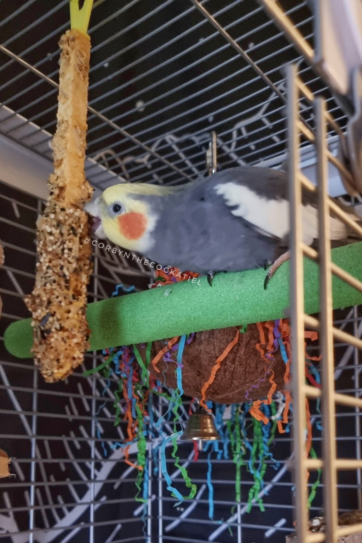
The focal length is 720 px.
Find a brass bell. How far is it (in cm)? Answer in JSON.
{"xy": [200, 428], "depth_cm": 55.4}
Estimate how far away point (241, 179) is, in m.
0.465
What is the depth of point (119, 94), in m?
0.546
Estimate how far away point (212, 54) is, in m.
0.497
